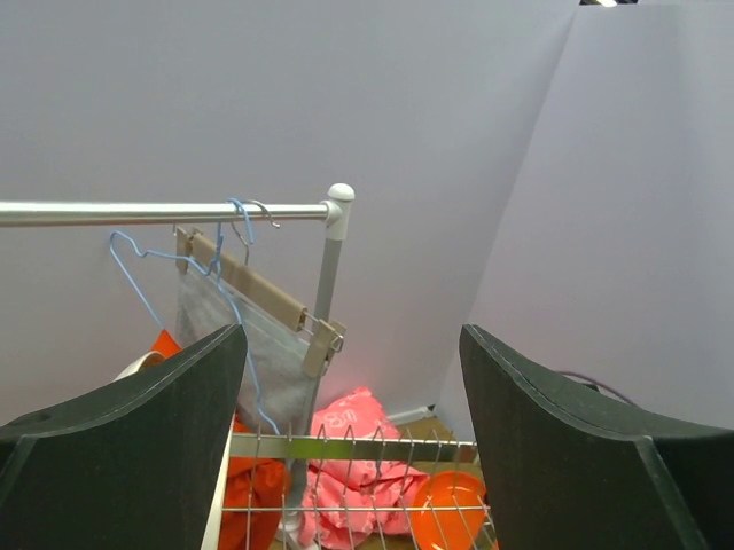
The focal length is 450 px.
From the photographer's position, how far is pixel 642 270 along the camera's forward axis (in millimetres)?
751

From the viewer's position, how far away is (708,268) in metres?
0.674

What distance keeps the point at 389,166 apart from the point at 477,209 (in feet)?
0.831

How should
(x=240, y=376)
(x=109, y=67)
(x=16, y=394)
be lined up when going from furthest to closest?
(x=16, y=394) → (x=109, y=67) → (x=240, y=376)

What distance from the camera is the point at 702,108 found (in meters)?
0.668

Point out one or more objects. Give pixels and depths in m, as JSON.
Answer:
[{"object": "white-poled clothes rail", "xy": [327, 287], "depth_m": 0.562}]

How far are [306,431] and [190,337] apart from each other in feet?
0.678

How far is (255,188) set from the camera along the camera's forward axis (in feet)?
2.190

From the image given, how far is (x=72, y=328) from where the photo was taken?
2.034 ft

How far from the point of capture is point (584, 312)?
0.842 metres

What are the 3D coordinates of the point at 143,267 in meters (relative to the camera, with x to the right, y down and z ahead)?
(-0.321, -0.018, 0.634)

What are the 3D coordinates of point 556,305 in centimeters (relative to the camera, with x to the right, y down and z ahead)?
(37.1, 4.9, 88.9)

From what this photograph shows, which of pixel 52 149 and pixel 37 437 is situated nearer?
pixel 37 437

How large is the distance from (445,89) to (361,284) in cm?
37.8

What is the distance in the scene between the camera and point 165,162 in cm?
58.8

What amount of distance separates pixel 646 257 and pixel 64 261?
0.877 m

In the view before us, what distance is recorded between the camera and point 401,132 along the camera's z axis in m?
0.757

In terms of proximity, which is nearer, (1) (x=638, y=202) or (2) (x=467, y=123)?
(1) (x=638, y=202)
